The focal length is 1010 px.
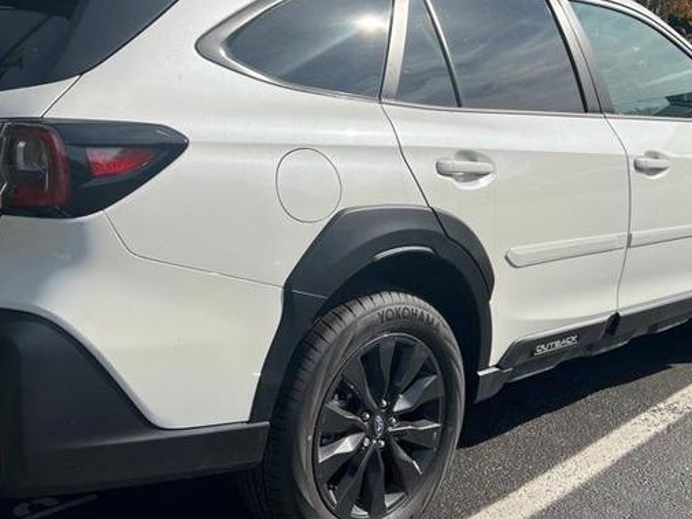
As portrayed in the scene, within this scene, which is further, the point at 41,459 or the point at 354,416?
the point at 354,416

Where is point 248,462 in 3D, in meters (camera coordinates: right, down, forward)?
(-0.26, 0.53, 2.68)

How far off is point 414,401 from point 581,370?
1940 millimetres

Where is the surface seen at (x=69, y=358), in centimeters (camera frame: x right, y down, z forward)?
(-63, 22, 231)

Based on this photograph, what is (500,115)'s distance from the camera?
336 centimetres

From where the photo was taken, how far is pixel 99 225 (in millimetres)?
2322

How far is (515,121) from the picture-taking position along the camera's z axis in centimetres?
340

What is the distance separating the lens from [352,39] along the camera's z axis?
9.95 ft

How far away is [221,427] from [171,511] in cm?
93

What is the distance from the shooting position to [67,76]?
241cm

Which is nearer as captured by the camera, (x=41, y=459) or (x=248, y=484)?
(x=41, y=459)

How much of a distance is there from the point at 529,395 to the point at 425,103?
1.83 meters

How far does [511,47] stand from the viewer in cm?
355

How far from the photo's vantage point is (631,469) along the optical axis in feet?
12.3

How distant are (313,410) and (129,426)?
21.5 inches

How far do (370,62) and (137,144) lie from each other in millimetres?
936

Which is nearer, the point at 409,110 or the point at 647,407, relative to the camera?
the point at 409,110

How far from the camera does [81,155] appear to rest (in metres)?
2.32

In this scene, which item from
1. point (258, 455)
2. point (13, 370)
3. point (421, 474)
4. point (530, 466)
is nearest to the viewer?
point (13, 370)

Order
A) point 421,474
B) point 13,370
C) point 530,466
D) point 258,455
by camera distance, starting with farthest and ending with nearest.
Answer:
point 530,466, point 421,474, point 258,455, point 13,370

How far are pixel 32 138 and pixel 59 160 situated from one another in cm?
9

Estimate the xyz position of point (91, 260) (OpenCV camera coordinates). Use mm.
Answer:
(-590, 3, 2319)

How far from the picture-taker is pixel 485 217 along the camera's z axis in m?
3.20
